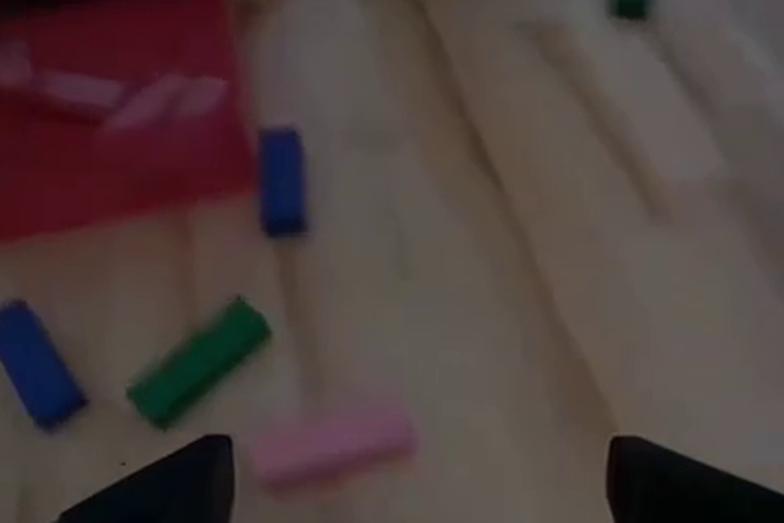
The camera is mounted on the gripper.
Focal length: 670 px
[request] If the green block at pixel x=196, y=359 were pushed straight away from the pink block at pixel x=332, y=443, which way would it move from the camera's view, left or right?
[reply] left
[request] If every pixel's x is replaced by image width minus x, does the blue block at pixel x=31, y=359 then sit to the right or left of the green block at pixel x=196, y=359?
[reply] right
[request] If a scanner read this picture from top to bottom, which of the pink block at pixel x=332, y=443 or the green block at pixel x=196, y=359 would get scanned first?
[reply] the green block
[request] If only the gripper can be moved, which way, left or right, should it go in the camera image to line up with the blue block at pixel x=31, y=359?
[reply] left
